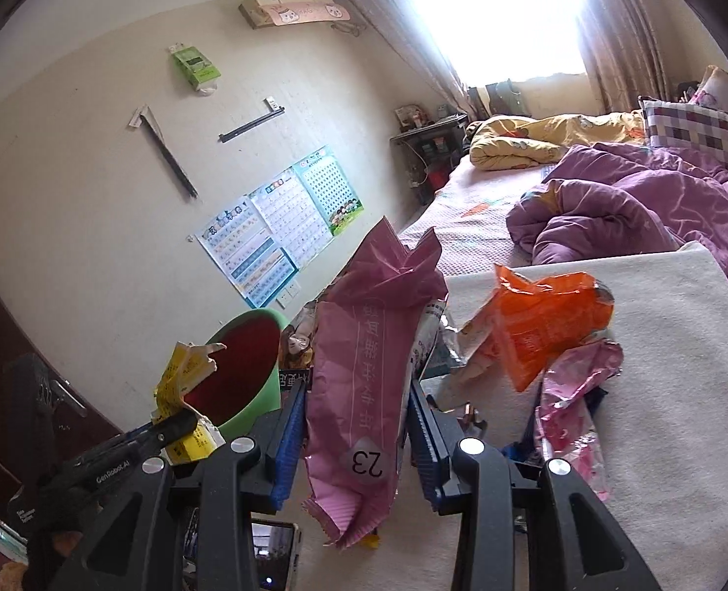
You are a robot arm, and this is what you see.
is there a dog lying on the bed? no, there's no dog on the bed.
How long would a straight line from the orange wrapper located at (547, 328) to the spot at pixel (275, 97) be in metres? Roughly 2.104 m.
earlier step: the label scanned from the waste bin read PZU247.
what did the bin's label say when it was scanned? it said PZU247.
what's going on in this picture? a gripper is holding a crumpled pink wrapper over a table with other wrappers on it, in a bedroom with a bed by the window.
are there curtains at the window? yes, on both sides.
